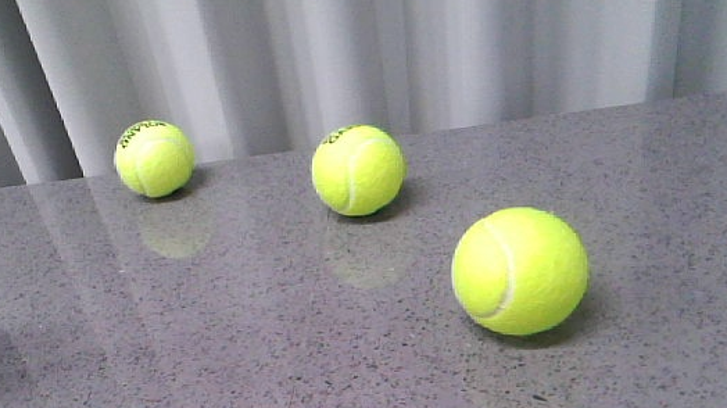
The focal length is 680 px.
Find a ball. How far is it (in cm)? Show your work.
Position in the image: (520, 269)
Edge pixels: (459, 302), (580, 241)
Apparent size = sqrt((580 - 459)^2 + (302 - 241)^2) = 136 px
Real size: about 6.6 cm
Distance = focal length * real size / apparent size = 680 * 6.6 / 136 = 33.0 cm
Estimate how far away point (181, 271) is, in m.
0.499
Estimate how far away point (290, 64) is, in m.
0.646
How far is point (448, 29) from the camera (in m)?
0.602
